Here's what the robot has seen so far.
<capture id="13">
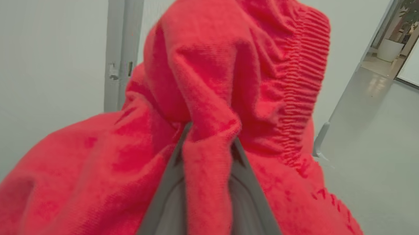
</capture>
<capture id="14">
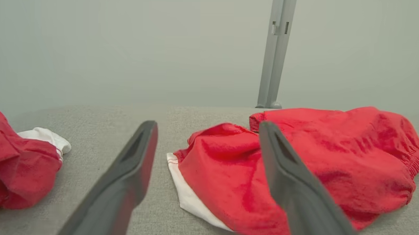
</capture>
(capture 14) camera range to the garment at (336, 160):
26.1 cm
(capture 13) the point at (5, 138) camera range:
49.2 cm
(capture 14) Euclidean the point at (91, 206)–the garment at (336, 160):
25.2 cm
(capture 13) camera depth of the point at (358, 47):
103.7 cm
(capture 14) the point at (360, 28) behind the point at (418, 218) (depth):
50.5 cm
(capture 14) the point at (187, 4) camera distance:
70.9 cm
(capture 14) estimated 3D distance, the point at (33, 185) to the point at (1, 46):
70.9 cm
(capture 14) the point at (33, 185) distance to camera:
23.7 cm
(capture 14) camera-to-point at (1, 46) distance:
71.5 cm
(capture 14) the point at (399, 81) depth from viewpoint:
86.6 cm
